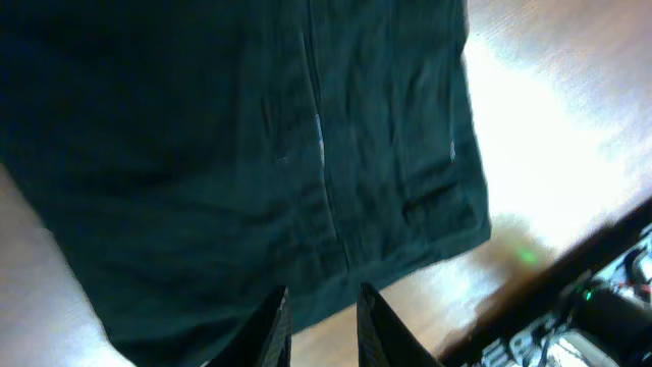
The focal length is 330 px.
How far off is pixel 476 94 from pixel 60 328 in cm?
34.7

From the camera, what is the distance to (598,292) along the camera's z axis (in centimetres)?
36.0

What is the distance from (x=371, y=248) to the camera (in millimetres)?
275

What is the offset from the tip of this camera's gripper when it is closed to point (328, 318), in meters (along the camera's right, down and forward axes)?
(0.002, 0.083, 0.193)

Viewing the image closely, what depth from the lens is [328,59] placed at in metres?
0.216

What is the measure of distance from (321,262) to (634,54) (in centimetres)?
34.2

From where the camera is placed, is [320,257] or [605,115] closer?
[320,257]

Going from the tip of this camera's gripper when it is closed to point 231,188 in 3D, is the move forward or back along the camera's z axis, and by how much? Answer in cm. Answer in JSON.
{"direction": "forward", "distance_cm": 12.5}

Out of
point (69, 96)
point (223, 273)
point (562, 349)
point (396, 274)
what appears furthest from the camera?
point (562, 349)

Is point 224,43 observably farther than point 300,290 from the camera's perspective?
No

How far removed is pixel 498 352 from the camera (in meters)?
0.362

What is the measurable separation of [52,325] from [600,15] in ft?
1.573

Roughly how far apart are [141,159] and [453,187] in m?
0.240

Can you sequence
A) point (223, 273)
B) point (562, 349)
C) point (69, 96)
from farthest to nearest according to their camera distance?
point (562, 349), point (223, 273), point (69, 96)

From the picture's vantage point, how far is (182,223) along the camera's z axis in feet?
0.720

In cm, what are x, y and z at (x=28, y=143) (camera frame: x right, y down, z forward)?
(-16.2, -2.2, 17.7)

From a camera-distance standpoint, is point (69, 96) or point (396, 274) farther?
point (396, 274)

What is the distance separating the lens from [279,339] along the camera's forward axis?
78 millimetres

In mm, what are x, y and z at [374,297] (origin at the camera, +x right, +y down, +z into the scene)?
(11, 28, 81)

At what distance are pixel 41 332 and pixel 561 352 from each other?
0.496 meters

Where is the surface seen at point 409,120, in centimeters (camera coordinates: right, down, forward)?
(6.2, -4.8, 25.1)

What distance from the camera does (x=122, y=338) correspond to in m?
0.232

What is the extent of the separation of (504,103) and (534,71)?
0.117ft

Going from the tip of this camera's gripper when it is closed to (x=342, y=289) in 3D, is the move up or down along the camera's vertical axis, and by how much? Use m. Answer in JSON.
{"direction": "down", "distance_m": 0.054}

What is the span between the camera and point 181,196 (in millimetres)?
213

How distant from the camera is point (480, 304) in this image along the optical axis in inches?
14.01

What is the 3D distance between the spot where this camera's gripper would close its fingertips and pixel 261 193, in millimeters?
144
